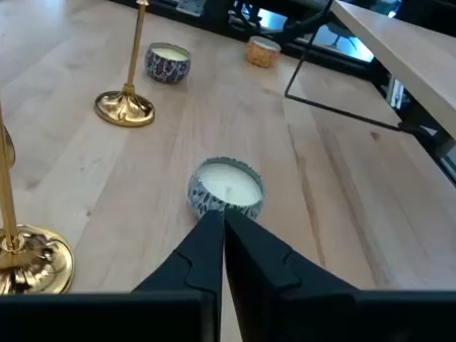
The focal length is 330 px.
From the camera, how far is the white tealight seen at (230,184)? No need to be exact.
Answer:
11 in
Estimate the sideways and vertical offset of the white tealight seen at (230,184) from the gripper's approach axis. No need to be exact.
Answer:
right 1 in, down 2 in
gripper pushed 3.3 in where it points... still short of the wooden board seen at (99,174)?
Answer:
yes
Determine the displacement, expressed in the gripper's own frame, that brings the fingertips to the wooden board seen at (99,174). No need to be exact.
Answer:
left 3 in, down 2 in, forward 6 in
